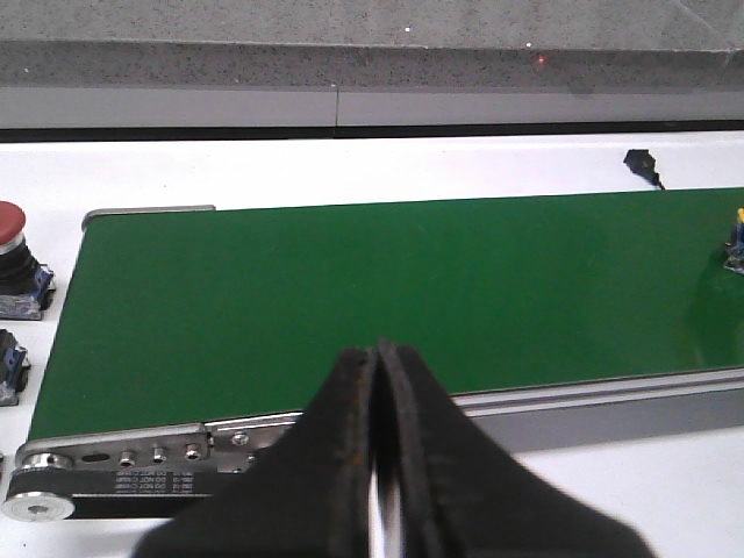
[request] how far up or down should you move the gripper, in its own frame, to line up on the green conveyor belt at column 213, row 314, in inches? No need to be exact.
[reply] It's 3in down in the gripper's frame.
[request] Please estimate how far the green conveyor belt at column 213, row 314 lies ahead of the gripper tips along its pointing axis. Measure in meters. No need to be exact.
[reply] Something like 0.19m.
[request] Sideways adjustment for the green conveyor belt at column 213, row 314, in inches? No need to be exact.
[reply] Roughly 3in left.
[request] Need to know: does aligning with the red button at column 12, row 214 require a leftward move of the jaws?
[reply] yep
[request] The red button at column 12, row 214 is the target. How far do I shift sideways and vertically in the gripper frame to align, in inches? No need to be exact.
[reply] It's 8in left and 1in down.
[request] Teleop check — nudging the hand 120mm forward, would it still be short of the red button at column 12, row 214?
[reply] yep
